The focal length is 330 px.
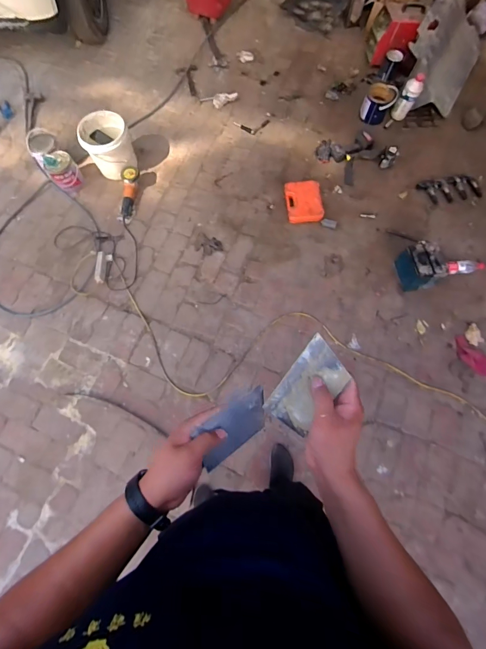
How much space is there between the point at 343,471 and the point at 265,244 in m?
1.47

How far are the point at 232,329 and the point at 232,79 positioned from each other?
165.2 centimetres

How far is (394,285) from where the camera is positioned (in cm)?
165.6

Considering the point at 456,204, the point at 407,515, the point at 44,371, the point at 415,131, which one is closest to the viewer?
the point at 407,515

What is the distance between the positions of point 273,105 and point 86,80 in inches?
48.14

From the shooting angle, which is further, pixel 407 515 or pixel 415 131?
pixel 415 131

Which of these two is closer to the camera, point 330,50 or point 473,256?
point 473,256

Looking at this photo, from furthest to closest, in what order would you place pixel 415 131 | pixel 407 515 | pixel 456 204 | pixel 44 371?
pixel 415 131 → pixel 456 204 → pixel 44 371 → pixel 407 515

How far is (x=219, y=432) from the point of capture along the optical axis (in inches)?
17.75

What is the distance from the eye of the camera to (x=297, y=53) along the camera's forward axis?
2143mm

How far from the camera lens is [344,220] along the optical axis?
1.75 metres

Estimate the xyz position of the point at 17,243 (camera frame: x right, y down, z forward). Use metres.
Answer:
(-1.226, -0.439, 1.779)

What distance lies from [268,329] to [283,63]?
5.770ft

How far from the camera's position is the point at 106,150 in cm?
172.2

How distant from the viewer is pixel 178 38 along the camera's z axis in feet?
7.25

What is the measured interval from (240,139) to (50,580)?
2.13 meters

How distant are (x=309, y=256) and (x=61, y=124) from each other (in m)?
1.78

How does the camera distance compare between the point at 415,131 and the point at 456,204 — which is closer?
the point at 456,204

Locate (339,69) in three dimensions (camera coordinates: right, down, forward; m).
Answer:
(0.616, -1.622, 2.087)

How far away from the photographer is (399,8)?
1909 mm

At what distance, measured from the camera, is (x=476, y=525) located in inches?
53.58

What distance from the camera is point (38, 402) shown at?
154.9 centimetres

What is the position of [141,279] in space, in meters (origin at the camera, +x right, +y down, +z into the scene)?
(-0.530, -0.234, 1.709)
